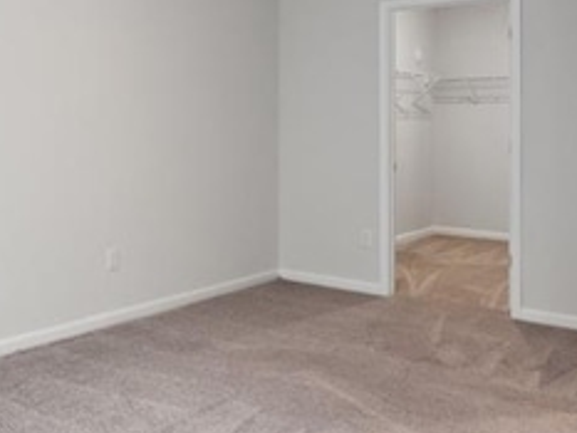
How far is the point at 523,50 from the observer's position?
15.9 feet

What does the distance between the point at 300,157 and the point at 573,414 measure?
282 cm

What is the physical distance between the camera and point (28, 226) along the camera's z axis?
3738 millimetres

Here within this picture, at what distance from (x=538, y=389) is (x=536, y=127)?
1828mm

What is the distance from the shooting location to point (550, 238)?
491 cm

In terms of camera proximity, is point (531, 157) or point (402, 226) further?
point (402, 226)

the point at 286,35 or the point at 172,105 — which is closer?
the point at 172,105

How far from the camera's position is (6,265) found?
3.64 meters

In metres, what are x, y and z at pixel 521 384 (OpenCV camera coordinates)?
(1.03, 0.75, 3.76)

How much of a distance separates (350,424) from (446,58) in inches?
241

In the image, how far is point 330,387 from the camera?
11.6 ft

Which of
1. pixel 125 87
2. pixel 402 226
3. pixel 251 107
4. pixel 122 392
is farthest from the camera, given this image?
pixel 402 226

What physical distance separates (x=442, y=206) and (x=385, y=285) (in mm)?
3402

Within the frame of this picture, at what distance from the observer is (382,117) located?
17.6 ft

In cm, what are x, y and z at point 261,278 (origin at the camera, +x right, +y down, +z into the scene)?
(-24, 44, 566)

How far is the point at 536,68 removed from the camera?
484cm

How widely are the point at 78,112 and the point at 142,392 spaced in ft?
5.26

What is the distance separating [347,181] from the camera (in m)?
5.53

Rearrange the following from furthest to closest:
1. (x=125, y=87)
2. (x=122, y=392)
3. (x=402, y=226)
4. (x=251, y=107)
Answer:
(x=402, y=226)
(x=251, y=107)
(x=125, y=87)
(x=122, y=392)

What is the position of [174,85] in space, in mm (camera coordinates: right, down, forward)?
(-750, -859, 4673)

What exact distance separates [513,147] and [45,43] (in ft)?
9.84

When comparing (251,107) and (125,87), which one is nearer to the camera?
(125,87)

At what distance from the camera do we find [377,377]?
371 cm
